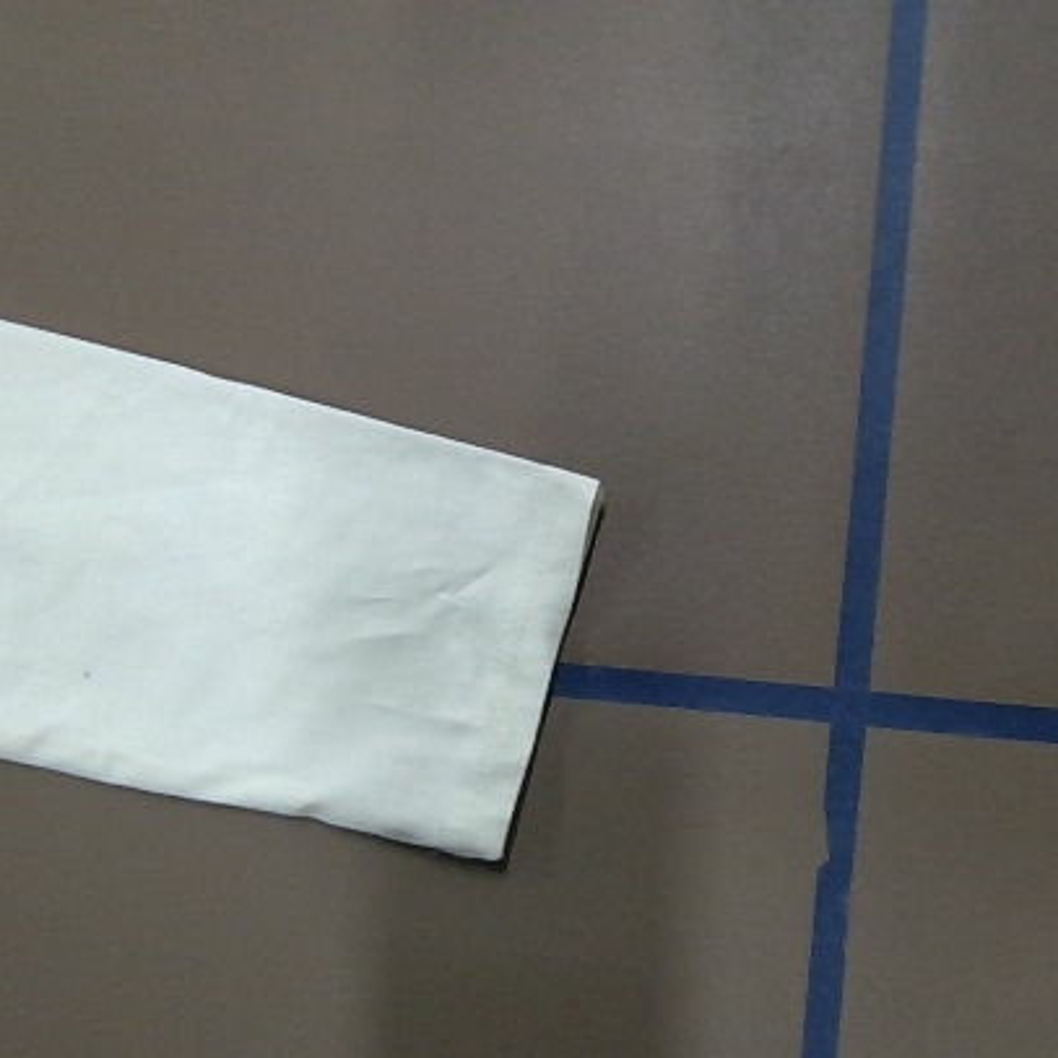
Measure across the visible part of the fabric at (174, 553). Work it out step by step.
True span ≈ 12.4 cm
Opposite edges: (117, 781), (218, 380)
Span in pixels = √((218 - 117)² + (781 - 380)²) = 414 px
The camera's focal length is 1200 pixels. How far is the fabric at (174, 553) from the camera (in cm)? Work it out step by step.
Depth = focal length × true span / span in pixels = 1200 × 12.4 / 414 = 35.9 cm
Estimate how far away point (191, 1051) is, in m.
0.358
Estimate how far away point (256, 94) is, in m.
0.365
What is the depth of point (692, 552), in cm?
34.9
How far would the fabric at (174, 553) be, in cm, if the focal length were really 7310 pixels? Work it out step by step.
Depth = focal length × true span / span in pixels = 7310 × 12.4 / 414 = 218.9 cm
